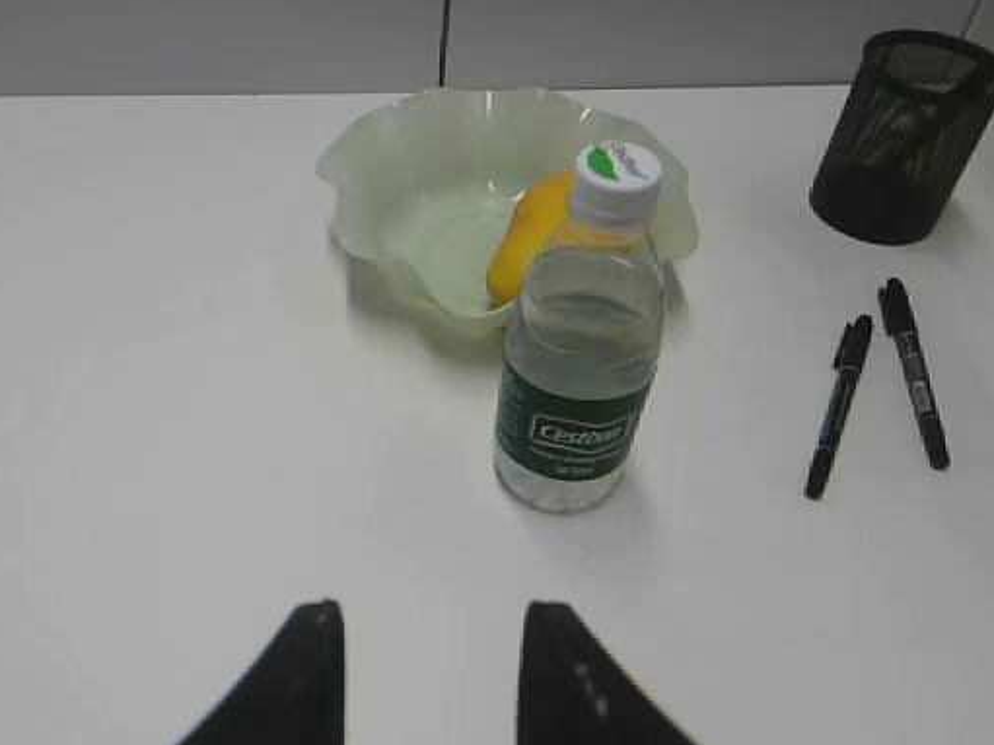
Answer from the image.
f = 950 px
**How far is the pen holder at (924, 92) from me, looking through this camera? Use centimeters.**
about 53.3 cm

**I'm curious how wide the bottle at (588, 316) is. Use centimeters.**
about 5.8 cm

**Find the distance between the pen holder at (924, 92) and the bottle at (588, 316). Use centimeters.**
about 31.0 cm

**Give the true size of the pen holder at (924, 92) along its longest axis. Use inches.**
about 5.1 in

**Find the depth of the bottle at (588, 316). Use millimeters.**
about 362 mm

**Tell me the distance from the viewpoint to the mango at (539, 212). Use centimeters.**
about 52.6 cm

